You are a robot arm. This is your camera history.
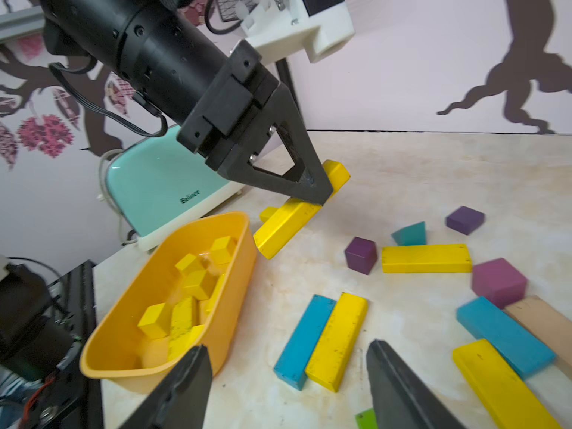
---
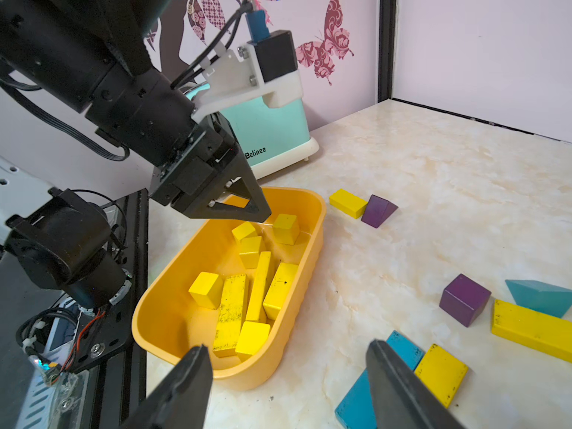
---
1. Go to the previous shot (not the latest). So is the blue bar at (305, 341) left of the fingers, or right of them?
Right.
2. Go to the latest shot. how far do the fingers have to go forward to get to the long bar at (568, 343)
8.2 cm.
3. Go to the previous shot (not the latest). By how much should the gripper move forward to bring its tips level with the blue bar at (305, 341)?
11.5 cm.
